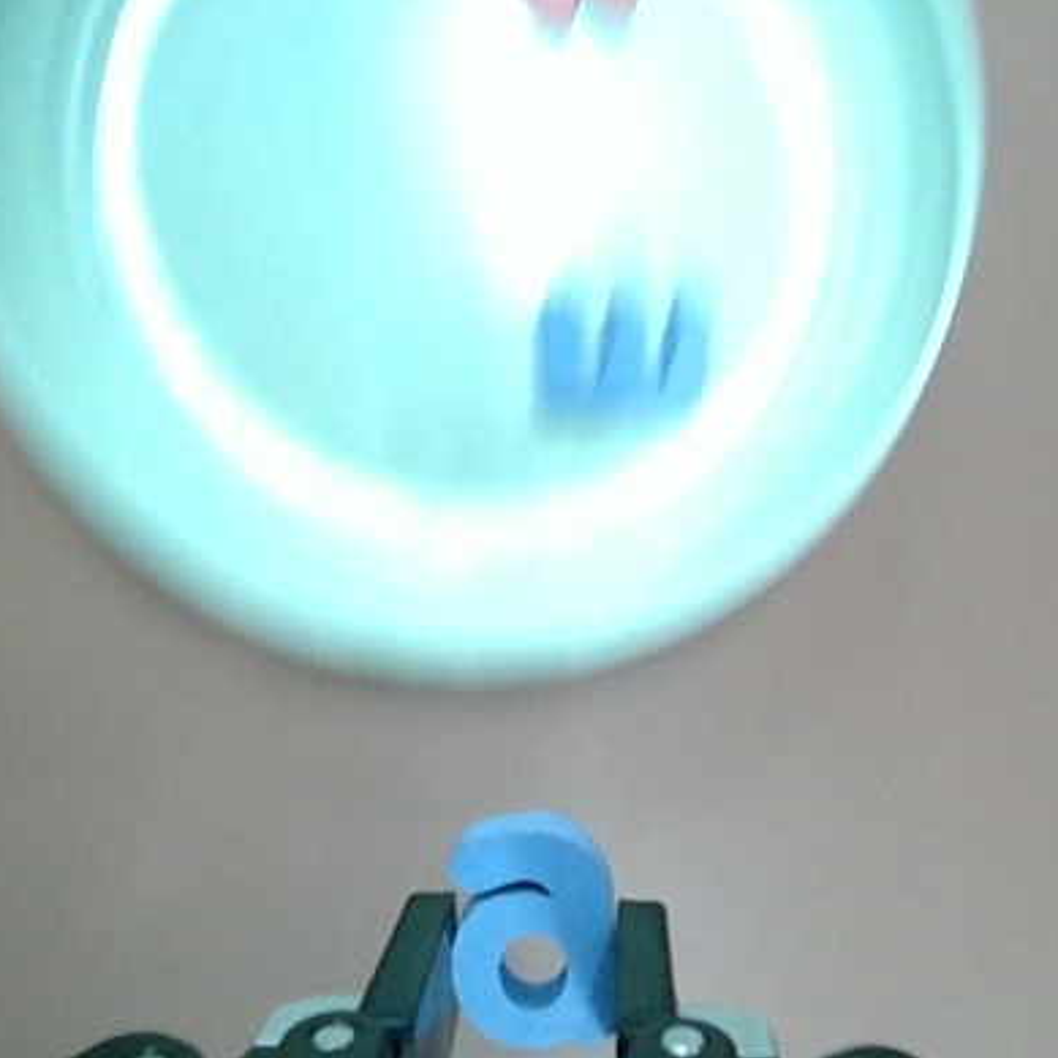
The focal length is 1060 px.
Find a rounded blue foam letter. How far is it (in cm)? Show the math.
Location: (534, 874)
Edges: (533, 814), (533, 1048)
Apparent span = 1048 - 814 = 234 px
Physical span ~ 3.2 cm
Distance = focal length * physical span / apparent span = 1060 * 3.2 / 234 = 14.5 cm
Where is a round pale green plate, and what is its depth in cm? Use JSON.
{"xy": [262, 186], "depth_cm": 21.4}
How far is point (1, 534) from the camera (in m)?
0.218
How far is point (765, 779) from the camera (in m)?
0.250
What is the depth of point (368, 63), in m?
0.214
